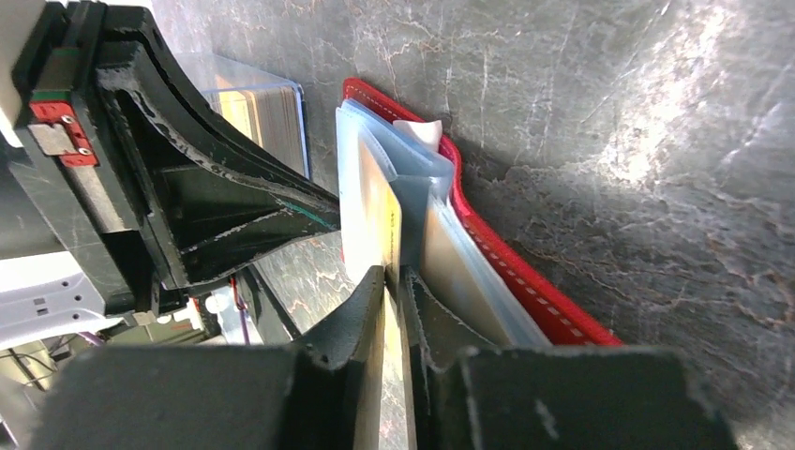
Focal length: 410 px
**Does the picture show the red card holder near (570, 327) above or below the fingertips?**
below

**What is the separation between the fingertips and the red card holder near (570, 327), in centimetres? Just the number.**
7.0

